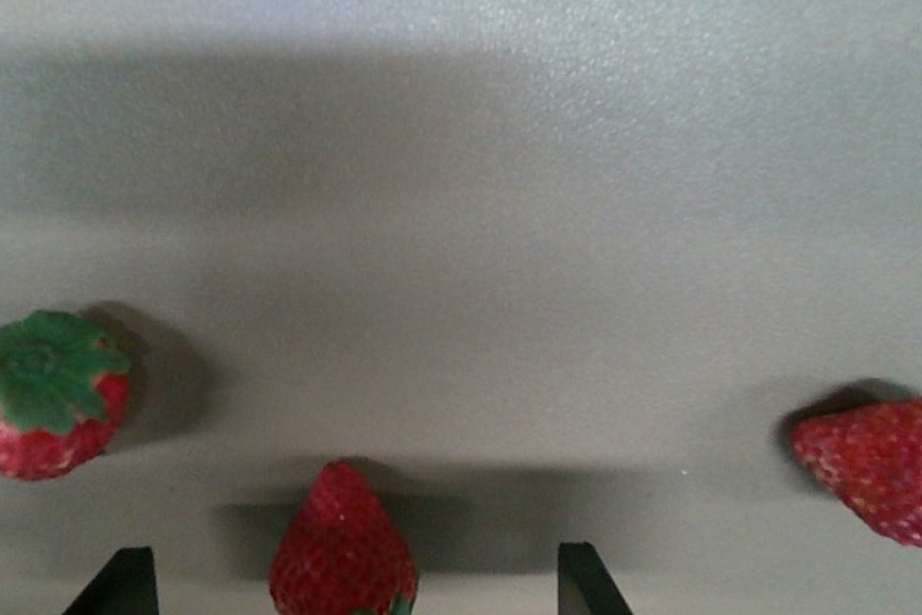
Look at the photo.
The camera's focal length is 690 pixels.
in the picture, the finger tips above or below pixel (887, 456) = below
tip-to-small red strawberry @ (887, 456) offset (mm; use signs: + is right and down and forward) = (103, -36, -32)
